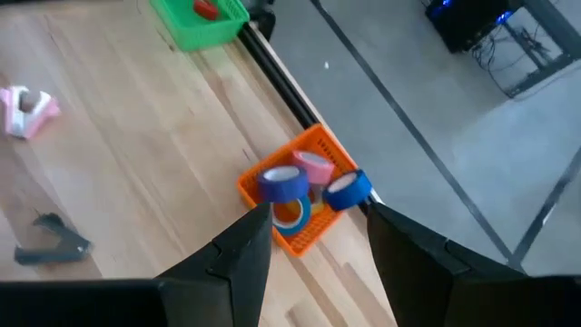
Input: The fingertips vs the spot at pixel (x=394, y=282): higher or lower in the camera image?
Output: higher
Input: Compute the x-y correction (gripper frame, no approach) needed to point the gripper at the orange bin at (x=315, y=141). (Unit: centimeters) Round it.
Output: right by 2, down by 6
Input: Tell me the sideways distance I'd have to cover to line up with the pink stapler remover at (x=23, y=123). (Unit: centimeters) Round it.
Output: left by 31
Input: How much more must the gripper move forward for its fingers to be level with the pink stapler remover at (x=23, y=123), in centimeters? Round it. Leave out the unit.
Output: 22
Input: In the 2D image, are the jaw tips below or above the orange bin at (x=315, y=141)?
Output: below
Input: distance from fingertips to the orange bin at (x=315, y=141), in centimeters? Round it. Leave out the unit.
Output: 32
